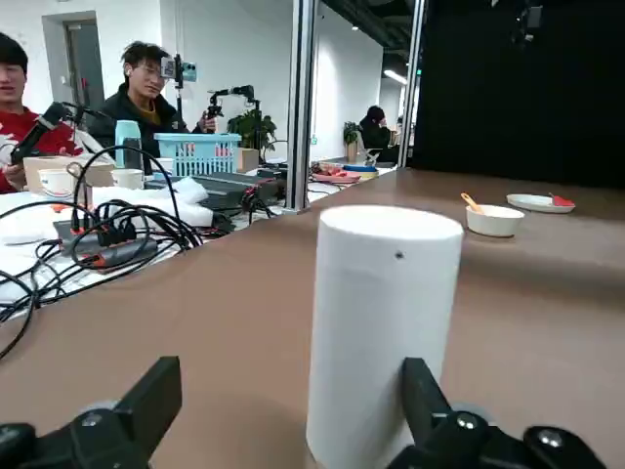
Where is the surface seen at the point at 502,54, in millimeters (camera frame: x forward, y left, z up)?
(1634, -820, 809)

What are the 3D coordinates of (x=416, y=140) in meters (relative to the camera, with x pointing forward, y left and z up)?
(1.914, -0.518, 0.505)

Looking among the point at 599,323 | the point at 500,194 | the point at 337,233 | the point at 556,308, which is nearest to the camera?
the point at 337,233

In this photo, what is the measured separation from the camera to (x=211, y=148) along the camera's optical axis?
129.9 cm

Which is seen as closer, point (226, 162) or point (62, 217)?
point (62, 217)

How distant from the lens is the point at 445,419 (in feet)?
0.319

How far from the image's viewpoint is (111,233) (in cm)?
57.4

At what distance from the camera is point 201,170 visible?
1.292m

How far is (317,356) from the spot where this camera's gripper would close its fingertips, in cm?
1.1

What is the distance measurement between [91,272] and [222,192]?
371 mm

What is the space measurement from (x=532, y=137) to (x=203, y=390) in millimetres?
1825

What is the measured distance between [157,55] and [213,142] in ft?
2.553

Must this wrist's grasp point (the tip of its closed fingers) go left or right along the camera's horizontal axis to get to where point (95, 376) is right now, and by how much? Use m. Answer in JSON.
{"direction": "left", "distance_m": 0.180}

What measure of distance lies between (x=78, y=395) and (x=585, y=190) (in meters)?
1.795

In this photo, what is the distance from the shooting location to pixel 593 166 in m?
1.603

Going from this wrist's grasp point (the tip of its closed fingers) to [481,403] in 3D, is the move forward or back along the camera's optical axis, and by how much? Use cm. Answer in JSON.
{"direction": "forward", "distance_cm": 15.7}

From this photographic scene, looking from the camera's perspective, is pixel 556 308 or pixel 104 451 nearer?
pixel 104 451

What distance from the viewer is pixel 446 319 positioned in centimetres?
14.9

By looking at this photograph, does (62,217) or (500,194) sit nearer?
(62,217)

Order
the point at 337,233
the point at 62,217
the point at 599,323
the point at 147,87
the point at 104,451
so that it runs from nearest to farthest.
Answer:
1. the point at 104,451
2. the point at 337,233
3. the point at 599,323
4. the point at 62,217
5. the point at 147,87

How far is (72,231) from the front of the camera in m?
0.604

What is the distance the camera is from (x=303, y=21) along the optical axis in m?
0.806

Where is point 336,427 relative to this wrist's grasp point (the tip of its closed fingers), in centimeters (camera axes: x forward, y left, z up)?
(0.0, -1.7, -2.7)

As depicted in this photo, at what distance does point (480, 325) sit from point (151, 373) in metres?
0.402

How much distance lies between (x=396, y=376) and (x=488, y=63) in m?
1.890

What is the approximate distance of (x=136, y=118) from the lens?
72.47 inches

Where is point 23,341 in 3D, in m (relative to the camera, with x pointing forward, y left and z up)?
(0.368, 0.285, -0.100)
